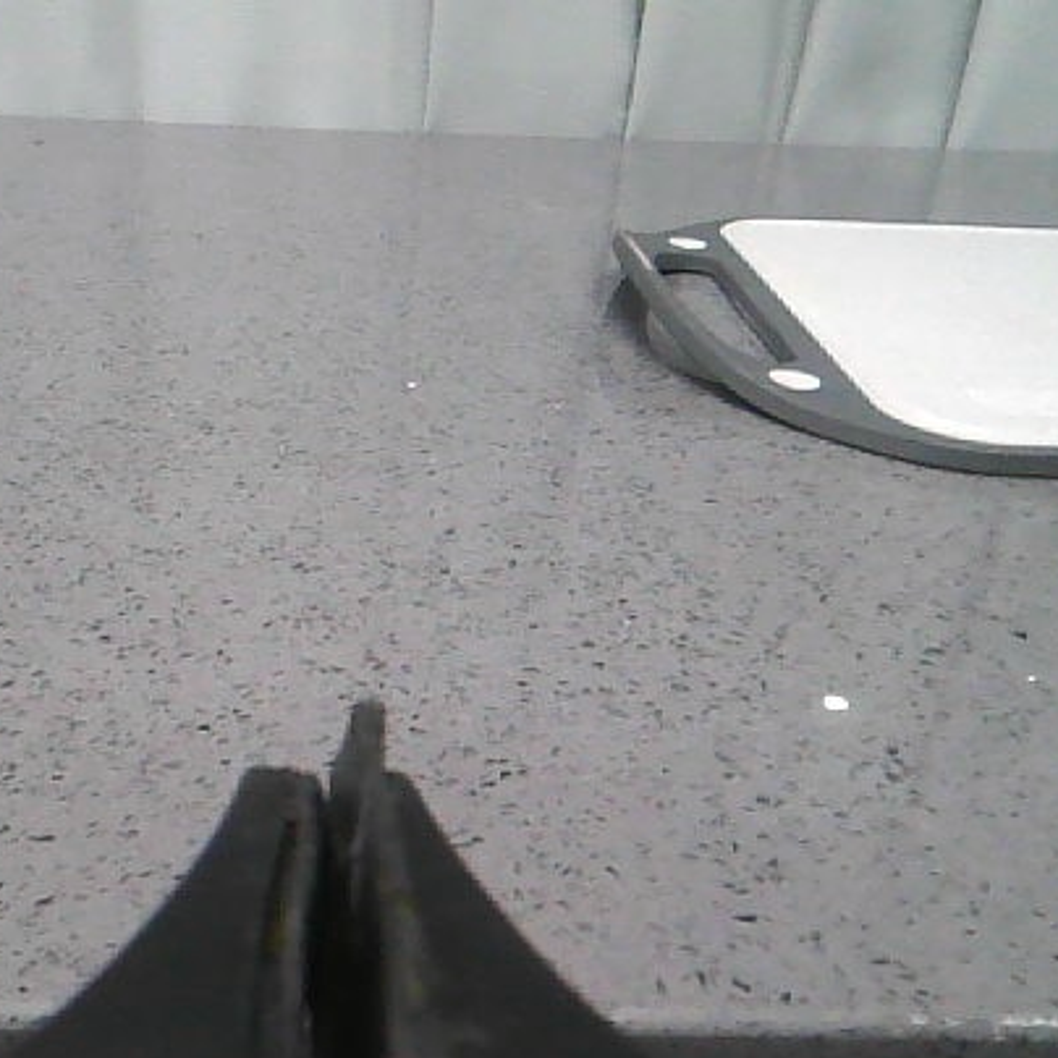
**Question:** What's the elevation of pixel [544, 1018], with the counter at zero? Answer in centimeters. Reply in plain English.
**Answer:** Its height is 8.4 cm.

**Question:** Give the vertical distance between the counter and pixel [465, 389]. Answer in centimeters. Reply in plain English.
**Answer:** It's 0.0 cm up.

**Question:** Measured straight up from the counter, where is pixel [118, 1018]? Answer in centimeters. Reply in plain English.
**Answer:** Its height is 8.5 cm.

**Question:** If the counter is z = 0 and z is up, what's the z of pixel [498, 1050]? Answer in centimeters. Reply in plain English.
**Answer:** Its height is 8.6 cm.

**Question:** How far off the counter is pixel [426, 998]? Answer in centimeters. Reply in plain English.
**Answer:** It's 8.3 cm up.

